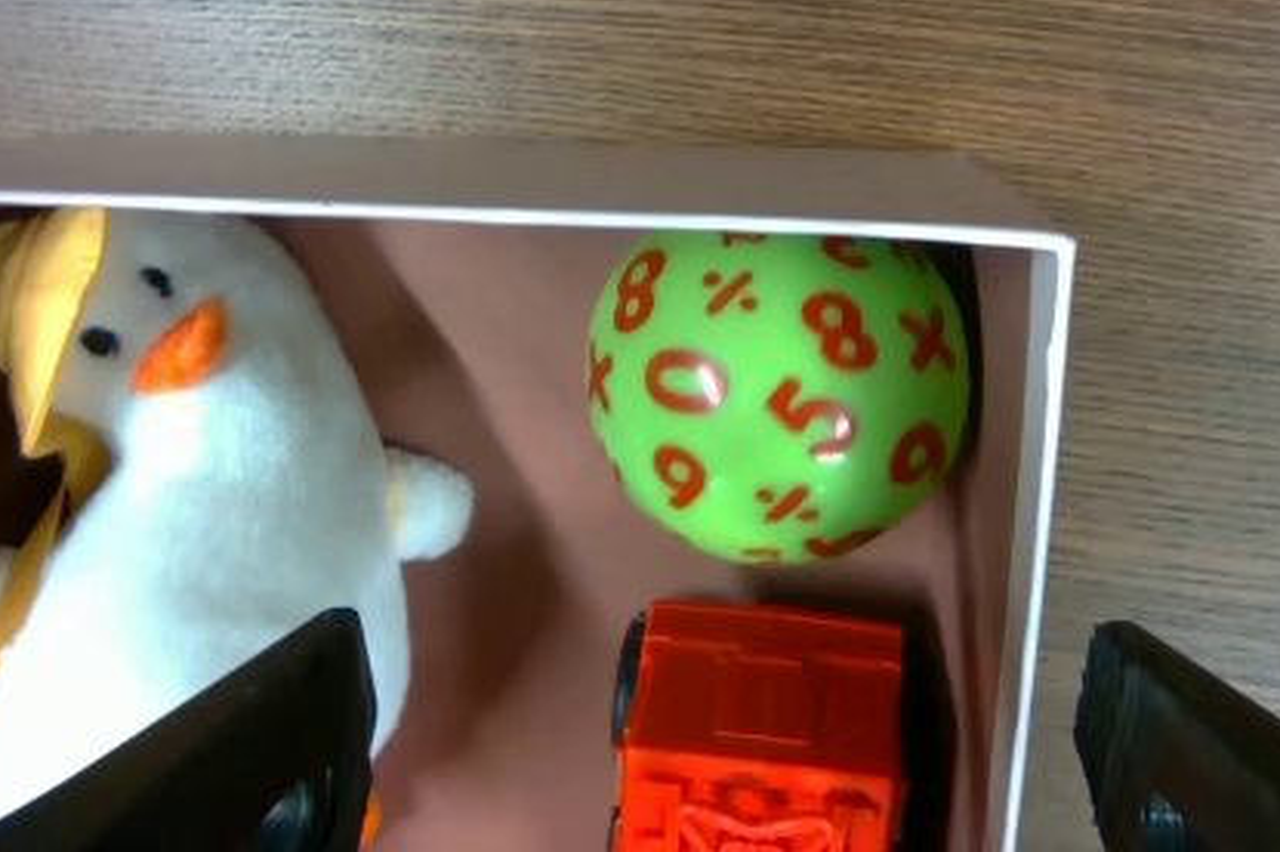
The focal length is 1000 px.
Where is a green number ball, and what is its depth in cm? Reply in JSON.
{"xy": [784, 359], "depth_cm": 14.5}
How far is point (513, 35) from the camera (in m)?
0.203
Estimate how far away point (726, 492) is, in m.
0.152
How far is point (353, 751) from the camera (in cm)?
9.0
